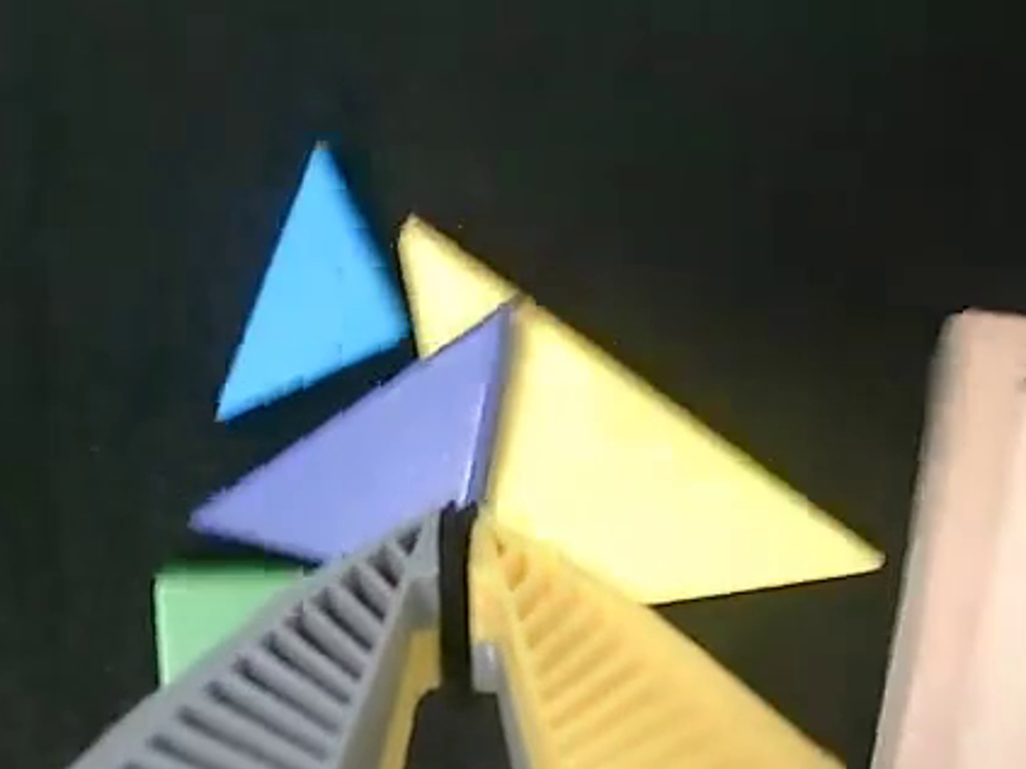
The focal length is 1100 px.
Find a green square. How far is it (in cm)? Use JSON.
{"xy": [204, 602], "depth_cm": 17.8}
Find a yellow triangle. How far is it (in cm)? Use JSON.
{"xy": [610, 474], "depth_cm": 18.0}
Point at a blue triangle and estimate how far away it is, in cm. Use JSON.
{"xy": [328, 309], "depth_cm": 18.0}
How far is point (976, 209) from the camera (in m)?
0.178
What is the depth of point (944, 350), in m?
0.179
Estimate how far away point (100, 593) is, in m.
0.187
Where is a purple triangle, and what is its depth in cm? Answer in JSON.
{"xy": [408, 449], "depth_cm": 17.9}
